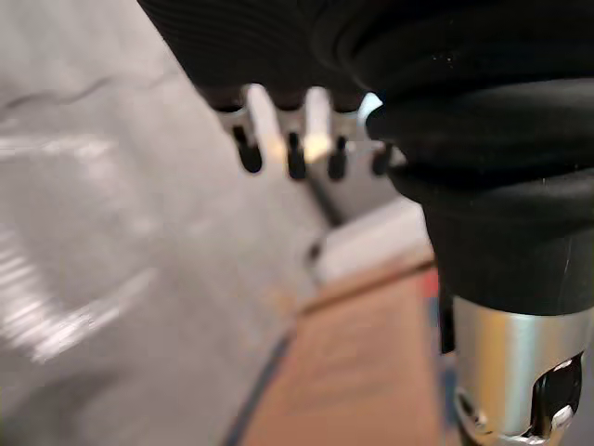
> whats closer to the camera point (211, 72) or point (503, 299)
point (503, 299)
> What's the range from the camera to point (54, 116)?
620 millimeters
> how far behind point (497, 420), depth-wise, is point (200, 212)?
808 millimeters
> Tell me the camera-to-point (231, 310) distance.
806 millimeters
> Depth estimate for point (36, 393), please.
402 millimeters
